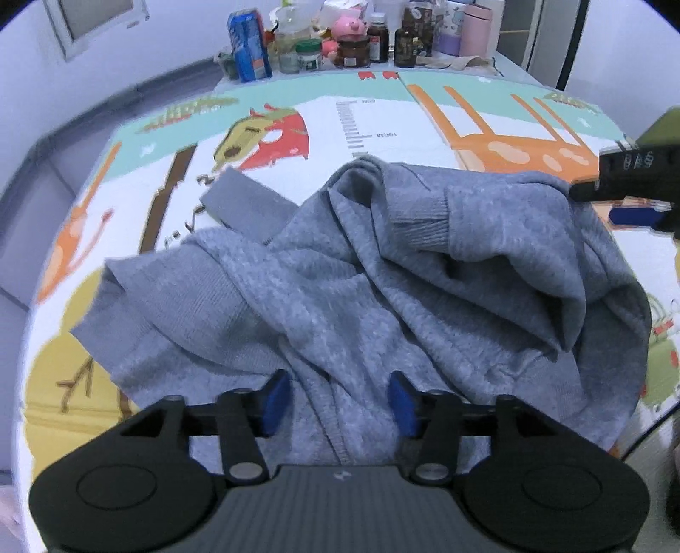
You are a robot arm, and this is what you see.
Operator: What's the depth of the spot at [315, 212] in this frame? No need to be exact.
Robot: 24 centimeters
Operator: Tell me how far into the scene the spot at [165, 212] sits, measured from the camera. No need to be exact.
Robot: 32 centimeters
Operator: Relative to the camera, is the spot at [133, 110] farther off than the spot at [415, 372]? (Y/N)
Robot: Y
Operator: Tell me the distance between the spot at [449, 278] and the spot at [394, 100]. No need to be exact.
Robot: 40 centimeters
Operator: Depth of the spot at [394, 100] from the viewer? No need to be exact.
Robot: 45 centimeters
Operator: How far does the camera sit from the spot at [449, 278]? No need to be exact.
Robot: 19 centimeters
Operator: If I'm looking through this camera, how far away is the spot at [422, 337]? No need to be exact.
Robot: 19 centimeters
